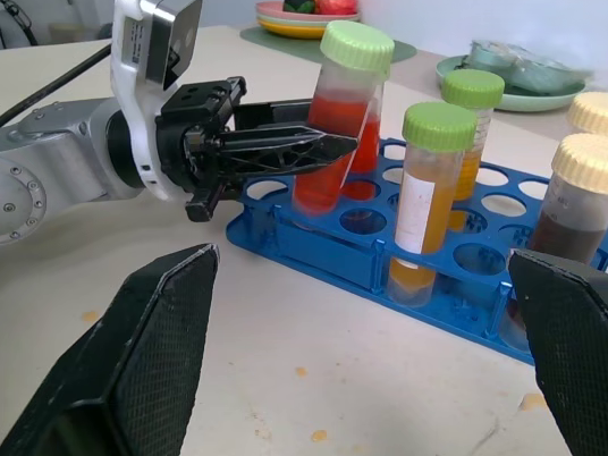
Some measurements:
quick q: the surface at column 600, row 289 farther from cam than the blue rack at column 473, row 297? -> no
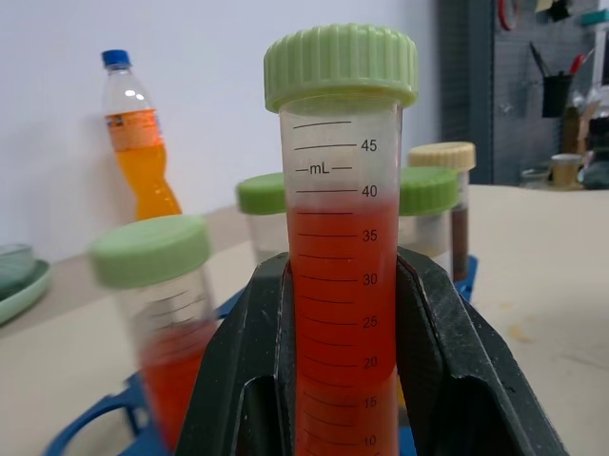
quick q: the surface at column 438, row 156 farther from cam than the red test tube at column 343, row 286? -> yes
